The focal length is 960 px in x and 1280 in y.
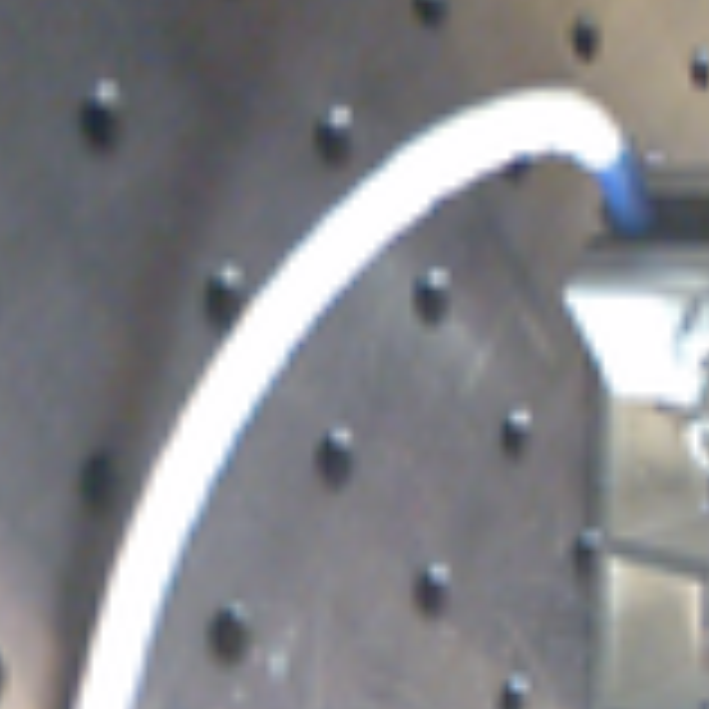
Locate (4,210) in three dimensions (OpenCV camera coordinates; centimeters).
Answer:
(-4.5, -1.3, 11.6)

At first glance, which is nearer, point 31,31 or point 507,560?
point 31,31

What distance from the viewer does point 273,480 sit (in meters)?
0.137

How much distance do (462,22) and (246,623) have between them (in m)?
0.080

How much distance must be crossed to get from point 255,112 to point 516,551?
7.1 centimetres

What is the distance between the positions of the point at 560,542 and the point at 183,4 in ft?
0.311

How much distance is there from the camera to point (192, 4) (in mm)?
130

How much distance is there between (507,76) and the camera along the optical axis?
0.159 metres

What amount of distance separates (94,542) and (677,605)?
0.108 m

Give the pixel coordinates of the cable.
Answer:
(246, 363)

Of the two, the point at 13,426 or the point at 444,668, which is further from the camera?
the point at 444,668

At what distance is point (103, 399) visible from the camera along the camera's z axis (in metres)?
0.124

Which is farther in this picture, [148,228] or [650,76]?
[650,76]

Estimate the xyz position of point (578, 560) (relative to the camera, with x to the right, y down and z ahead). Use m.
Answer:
(0.041, 0.028, 0.169)

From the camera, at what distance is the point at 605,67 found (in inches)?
6.79

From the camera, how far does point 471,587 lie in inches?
6.16

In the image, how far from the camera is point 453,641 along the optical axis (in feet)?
0.506

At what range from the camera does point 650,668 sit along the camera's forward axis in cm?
16.8
